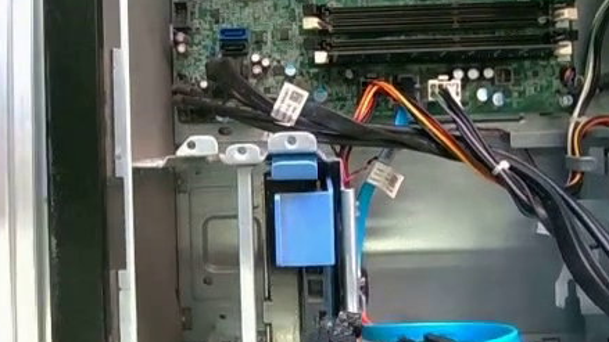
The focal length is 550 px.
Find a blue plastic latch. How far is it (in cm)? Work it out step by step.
Position in the image: (303, 215)
Edges: (303, 193), (305, 267)
Span in pixels = √((305 − 303)² + (267 − 193)²) = 74 px
True span ≈ 2.6 cm
Distance = focal length × true span ÷ span in pixels = 550 × 2.6 ÷ 74 = 19.3 cm
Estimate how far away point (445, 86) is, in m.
0.312
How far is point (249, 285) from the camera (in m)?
0.200
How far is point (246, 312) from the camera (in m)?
0.200
